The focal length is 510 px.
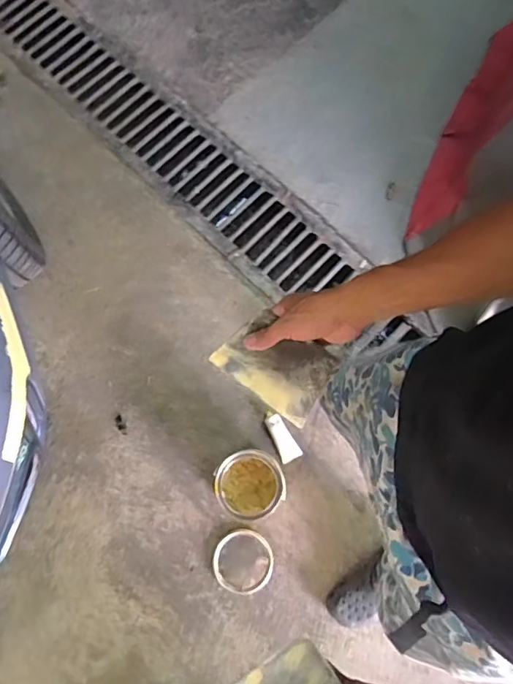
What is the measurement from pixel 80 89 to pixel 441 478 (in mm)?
1817

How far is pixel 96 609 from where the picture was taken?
126.3 cm

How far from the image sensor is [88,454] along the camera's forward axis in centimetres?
137.5

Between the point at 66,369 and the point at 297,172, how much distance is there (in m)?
0.938

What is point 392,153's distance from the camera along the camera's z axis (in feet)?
5.647

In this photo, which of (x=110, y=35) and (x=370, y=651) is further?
(x=110, y=35)

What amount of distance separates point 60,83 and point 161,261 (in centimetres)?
80.4

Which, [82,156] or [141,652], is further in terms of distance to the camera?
[82,156]

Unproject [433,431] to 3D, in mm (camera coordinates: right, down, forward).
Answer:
(167, 84, 481)

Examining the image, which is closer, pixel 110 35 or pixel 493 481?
pixel 493 481

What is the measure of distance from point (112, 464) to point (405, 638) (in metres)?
0.957

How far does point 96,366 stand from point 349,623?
0.943 m

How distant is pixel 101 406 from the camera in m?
1.412

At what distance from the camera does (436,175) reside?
1.702m

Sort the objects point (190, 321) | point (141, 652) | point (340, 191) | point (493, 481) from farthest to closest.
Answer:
point (340, 191)
point (190, 321)
point (141, 652)
point (493, 481)

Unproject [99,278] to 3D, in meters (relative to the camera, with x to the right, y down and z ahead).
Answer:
(-0.463, -0.189, 1.506)

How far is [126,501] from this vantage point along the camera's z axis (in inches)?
52.74

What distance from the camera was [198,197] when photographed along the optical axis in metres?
1.641

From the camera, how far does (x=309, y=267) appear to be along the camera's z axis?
1.597 meters

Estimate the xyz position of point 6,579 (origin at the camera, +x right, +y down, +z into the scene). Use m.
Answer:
(-0.623, 0.592, 1.275)

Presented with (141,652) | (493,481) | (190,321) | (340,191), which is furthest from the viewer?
(340,191)

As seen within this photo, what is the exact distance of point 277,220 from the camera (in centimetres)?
160.3

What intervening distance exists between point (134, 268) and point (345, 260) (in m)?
0.640
